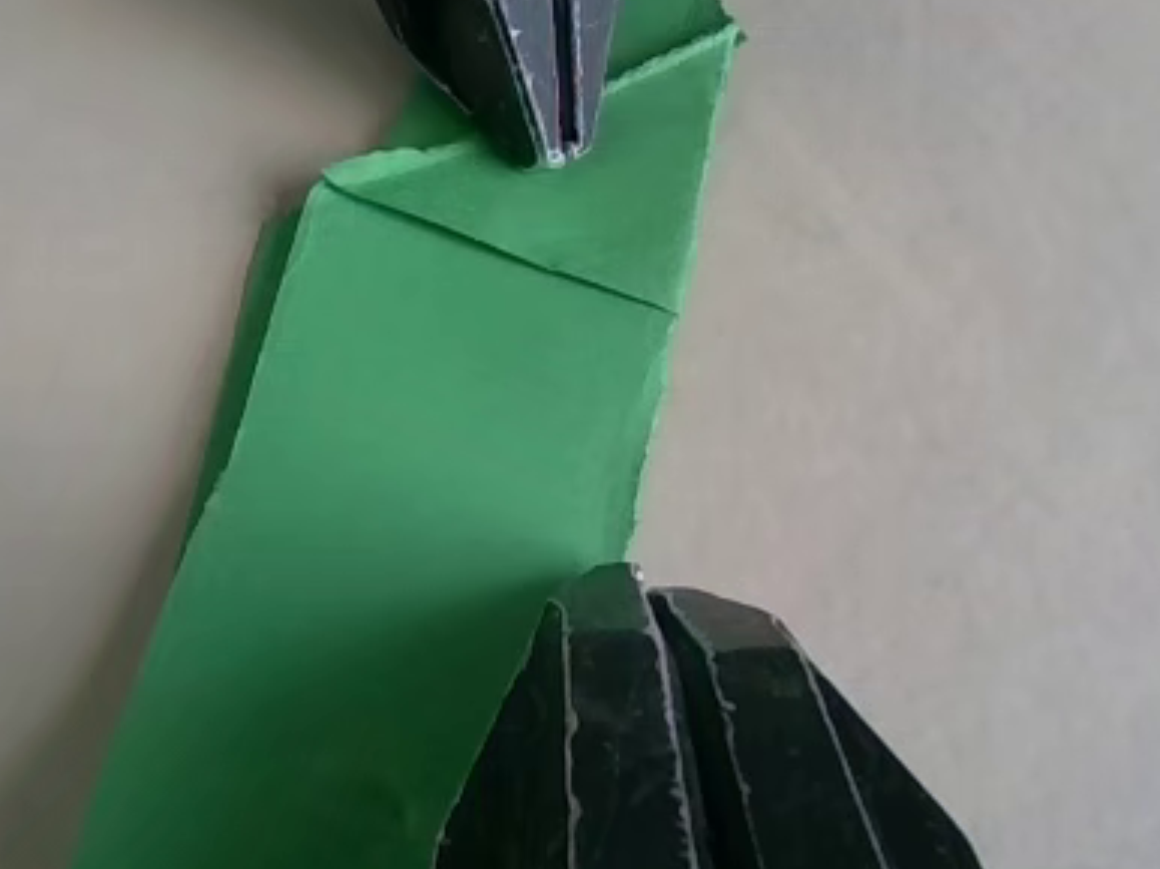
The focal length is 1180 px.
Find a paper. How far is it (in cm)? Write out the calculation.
Position in the image: (446, 368)
Opposite edges: (204, 458), (578, 573)
Span in the image = sqrt((578 - 204)^2 + (573 - 458)^2) = 391 px
Actual span ≈ 3.2 cm
Depth = focal length * actual span / span in the image = 1180 * 3.2 / 391 = 9.7 cm
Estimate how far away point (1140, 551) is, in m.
0.114
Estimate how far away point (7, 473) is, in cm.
9.1
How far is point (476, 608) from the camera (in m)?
0.098
